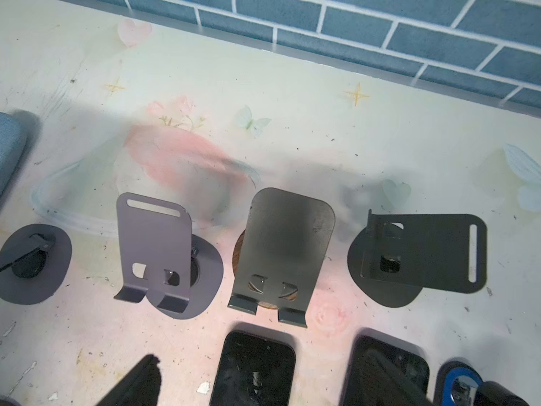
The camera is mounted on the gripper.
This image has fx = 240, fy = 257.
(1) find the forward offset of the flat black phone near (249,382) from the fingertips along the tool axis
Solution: 84 millimetres
